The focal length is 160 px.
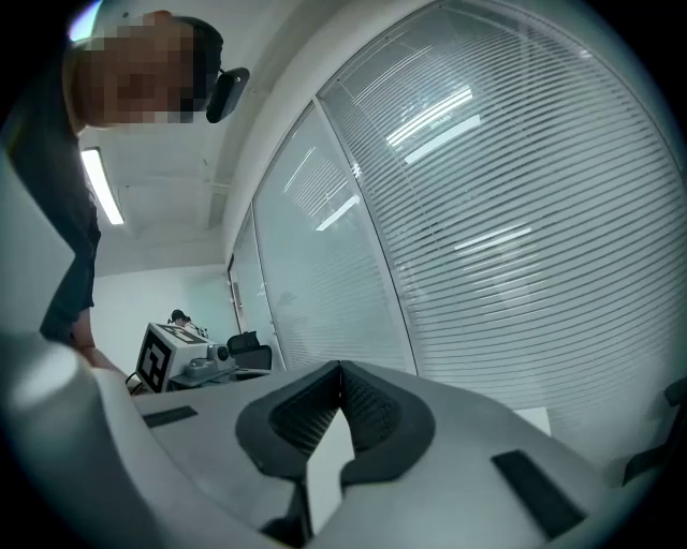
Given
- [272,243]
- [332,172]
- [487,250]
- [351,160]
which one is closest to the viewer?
[487,250]

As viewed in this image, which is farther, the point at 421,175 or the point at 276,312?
the point at 276,312

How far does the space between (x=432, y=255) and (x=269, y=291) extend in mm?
1125

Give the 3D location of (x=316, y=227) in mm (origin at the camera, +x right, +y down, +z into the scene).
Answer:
(-132, -238, 741)

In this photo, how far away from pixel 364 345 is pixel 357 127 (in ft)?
2.944

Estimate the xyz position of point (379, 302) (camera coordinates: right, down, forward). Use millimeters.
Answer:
(122, 86, 549)

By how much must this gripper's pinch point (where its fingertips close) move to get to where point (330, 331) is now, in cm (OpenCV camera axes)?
(-5.9, 20.1, 63.6)

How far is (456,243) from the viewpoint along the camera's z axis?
1.226 ft

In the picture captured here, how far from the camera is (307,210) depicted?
779mm

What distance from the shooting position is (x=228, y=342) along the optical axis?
1.189m

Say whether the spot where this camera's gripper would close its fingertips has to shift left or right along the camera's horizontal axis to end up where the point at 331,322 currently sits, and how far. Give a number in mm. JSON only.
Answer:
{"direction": "left", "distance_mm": 53}

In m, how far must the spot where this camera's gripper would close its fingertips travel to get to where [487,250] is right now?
0.436

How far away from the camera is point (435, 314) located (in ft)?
1.409

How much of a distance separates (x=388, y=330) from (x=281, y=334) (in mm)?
881

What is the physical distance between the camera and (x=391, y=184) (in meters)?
0.480

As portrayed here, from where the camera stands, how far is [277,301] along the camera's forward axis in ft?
3.631

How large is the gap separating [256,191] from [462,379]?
1.809 m

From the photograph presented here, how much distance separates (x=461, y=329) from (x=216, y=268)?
3.399 metres

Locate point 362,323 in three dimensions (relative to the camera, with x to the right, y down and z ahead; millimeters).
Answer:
(70, 174, 609)

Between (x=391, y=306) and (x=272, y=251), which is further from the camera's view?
(x=272, y=251)

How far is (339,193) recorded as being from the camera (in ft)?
2.037

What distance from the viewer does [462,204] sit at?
0.350 meters

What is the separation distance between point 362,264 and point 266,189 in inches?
42.75

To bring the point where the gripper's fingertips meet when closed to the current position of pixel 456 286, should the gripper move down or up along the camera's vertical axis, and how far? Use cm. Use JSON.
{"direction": "up", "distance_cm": 3.0}

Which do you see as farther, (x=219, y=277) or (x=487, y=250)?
(x=219, y=277)

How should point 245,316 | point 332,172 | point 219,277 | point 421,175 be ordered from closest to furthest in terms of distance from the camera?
point 421,175 → point 332,172 → point 245,316 → point 219,277

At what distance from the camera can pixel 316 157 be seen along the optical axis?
70.1 centimetres
